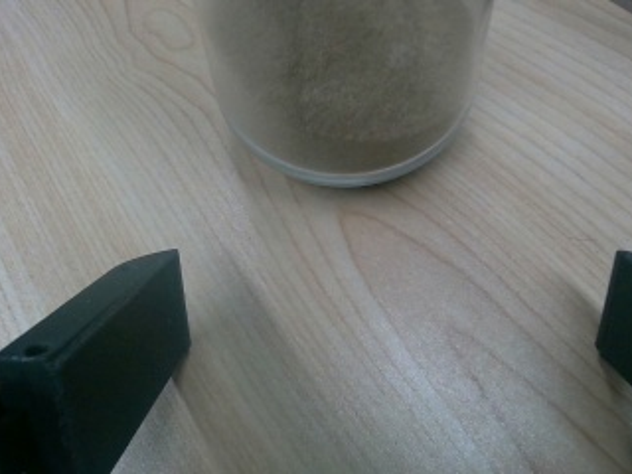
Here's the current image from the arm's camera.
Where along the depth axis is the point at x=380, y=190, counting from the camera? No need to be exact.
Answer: 4 inches
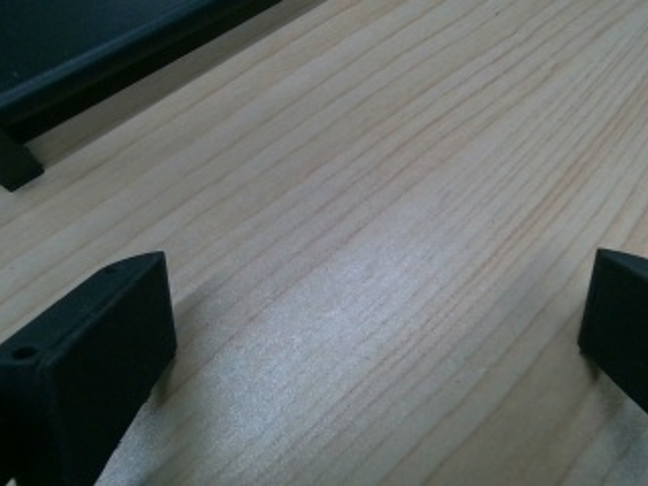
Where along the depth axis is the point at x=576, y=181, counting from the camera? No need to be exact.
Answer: 2 inches
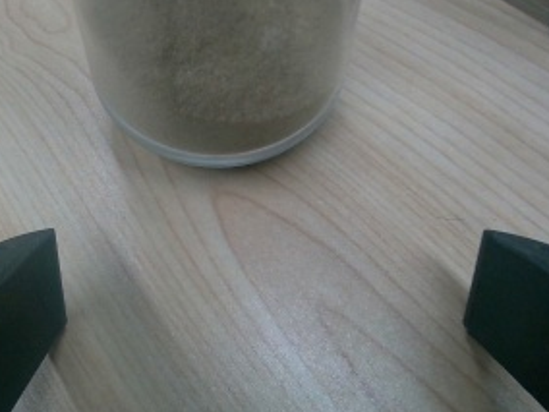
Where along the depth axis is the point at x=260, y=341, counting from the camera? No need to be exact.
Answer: 3 inches
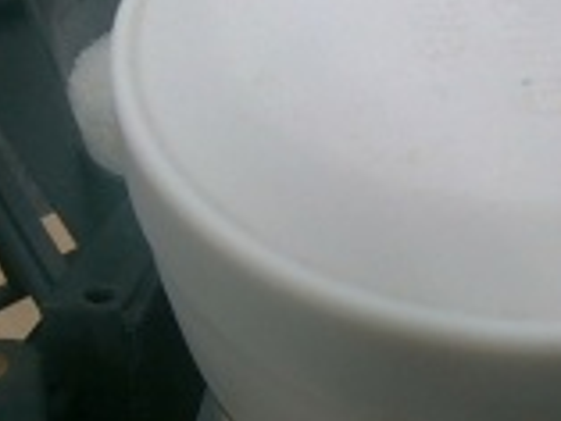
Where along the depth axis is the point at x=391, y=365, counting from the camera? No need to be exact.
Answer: 2 inches
